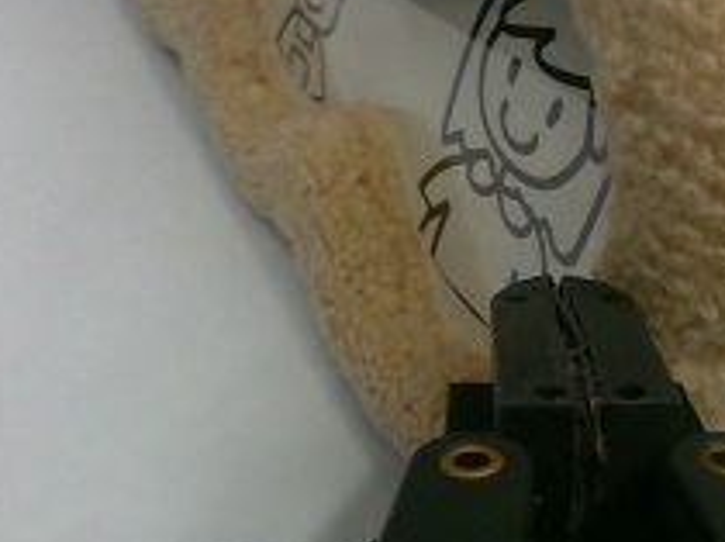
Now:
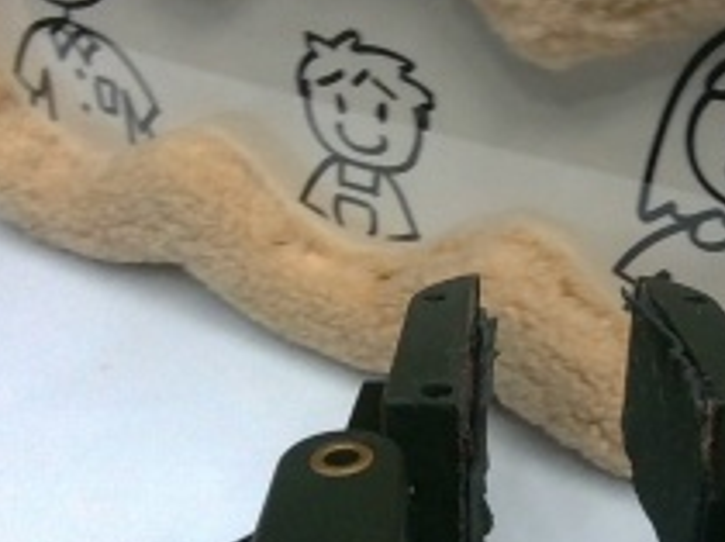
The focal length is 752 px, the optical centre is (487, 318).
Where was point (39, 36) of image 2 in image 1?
out of view
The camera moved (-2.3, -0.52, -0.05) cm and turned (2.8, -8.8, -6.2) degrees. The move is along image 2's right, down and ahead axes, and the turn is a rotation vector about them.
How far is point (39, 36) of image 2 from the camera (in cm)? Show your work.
Same point in image 1: out of view, so can't triangulate
Depth ~ 19.4 cm
